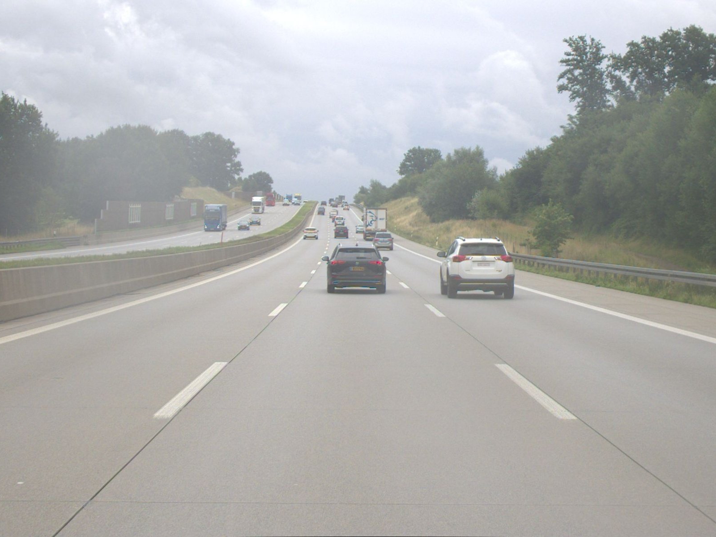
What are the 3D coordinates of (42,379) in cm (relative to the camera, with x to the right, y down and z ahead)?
(-344, 120, 1676)

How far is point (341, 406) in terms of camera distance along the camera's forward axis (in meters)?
14.3

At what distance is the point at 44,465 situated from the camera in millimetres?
10443

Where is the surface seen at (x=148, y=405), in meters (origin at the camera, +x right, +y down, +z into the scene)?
(-1.95, 1.27, 14.30)

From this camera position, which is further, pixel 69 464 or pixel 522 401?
pixel 522 401

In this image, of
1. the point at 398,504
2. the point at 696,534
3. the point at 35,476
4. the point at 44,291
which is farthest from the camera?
the point at 44,291

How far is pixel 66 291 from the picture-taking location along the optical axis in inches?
1334

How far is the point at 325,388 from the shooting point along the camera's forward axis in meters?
16.1

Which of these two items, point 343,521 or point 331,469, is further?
point 331,469

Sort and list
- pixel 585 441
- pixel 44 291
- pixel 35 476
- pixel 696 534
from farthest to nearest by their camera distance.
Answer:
1. pixel 44 291
2. pixel 585 441
3. pixel 35 476
4. pixel 696 534

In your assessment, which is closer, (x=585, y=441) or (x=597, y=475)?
(x=597, y=475)

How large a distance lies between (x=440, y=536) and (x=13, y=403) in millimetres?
7145

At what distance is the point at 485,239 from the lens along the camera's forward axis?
40.1 metres

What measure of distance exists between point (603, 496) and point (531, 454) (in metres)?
1.73

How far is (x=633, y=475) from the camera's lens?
33.4 ft

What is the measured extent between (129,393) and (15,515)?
6771 millimetres

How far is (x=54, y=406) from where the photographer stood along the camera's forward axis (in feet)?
46.1

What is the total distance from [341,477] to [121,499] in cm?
161

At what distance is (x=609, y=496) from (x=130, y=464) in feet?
10.8

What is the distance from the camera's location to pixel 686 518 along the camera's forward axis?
8661mm

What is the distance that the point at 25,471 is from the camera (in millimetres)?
10076

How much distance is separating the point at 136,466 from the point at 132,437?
1.46m

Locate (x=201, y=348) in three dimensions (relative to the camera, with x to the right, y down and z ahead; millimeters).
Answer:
(-2208, 1118, 21613)
